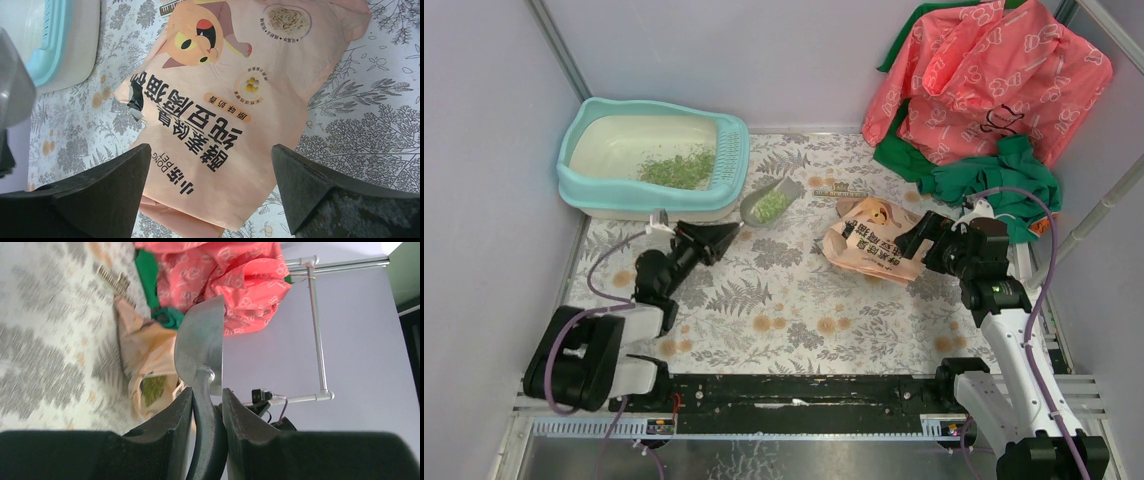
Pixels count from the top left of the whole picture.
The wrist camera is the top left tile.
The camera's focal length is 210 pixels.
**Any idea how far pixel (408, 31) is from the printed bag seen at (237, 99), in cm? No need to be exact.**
19 centimeters

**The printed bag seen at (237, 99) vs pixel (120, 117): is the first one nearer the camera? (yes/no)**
Yes

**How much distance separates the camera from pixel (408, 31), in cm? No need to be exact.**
22 centimeters

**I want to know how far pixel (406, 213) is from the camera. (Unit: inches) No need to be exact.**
2 inches

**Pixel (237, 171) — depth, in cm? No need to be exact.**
19 centimeters

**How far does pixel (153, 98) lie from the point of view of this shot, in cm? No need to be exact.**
23 centimeters

